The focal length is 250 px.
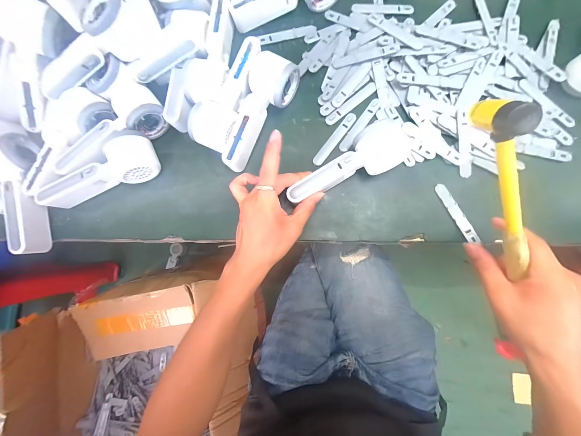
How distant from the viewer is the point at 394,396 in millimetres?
394

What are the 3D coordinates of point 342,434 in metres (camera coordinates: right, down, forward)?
(0.068, 0.287, 0.326)

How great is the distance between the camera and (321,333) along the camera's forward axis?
17.14 inches

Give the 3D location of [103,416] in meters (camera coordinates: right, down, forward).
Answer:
(-0.450, 0.478, 0.594)

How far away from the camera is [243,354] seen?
1.924 ft

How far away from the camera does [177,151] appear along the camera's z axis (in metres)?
0.366

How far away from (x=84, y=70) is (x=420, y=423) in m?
0.689

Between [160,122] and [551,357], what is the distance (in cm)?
53.8

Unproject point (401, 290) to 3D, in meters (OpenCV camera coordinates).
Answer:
(0.197, 0.129, 0.438)

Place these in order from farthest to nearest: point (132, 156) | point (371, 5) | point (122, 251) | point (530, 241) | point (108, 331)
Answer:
point (122, 251), point (108, 331), point (371, 5), point (132, 156), point (530, 241)

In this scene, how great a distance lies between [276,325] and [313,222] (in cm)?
22.5

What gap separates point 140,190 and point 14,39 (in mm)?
232

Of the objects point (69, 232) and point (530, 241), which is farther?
point (69, 232)

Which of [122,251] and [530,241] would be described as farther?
[122,251]

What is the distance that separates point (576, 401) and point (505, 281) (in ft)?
0.387

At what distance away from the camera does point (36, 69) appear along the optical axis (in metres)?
0.329

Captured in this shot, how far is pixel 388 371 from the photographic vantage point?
0.402 metres

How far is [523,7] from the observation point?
0.369m

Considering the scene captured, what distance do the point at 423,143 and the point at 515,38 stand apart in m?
0.212

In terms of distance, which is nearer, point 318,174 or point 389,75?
point 318,174

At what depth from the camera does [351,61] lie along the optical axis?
0.368m

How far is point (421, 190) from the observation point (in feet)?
1.142

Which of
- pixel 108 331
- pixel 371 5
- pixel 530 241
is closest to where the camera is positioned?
pixel 530 241
